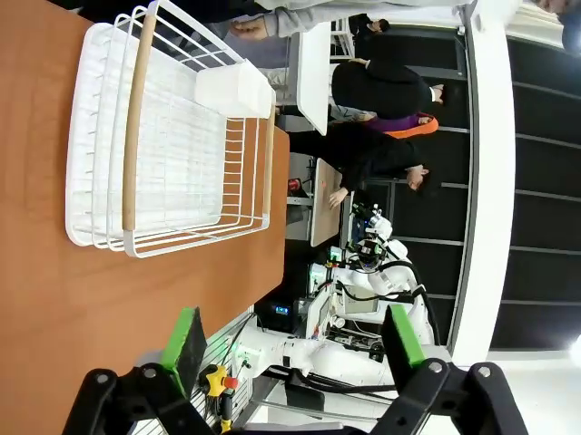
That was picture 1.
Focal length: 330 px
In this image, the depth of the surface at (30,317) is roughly 0.30 meters.
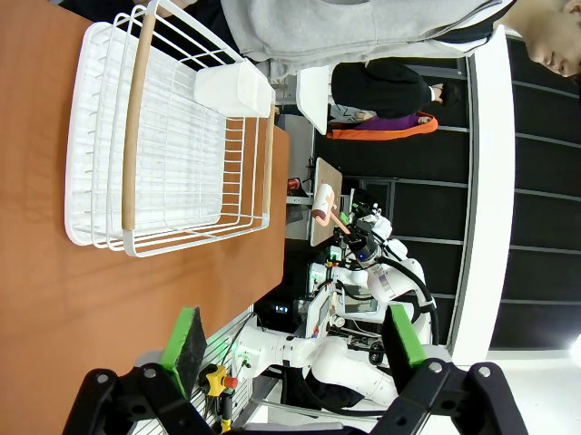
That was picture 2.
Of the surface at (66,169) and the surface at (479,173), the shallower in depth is the surface at (66,169).
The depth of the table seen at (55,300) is 0.34 meters.
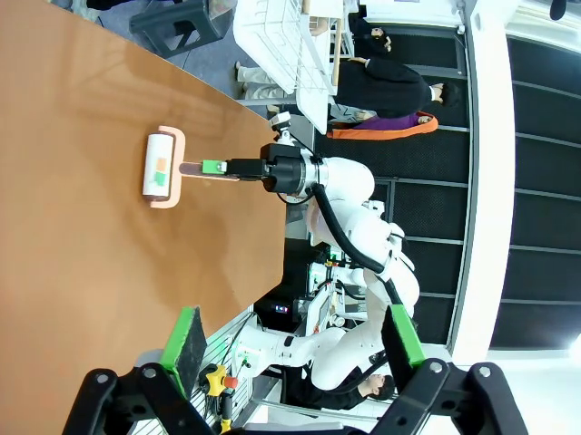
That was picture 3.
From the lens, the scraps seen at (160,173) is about 0.50 meters away.
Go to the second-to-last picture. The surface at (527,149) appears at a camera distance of 2.94 meters.
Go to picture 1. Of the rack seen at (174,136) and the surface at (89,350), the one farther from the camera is the rack seen at (174,136).
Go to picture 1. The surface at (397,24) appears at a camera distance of 3.39 meters.
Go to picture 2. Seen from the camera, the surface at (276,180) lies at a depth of 1.15 meters.
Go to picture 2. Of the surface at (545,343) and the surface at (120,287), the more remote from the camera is the surface at (545,343).
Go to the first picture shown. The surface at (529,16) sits 2.50 meters from the camera.
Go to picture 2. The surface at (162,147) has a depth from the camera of 0.55 meters.
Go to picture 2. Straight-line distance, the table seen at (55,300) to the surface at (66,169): 0.17 meters.
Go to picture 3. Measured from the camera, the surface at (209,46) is 1.94 meters away.
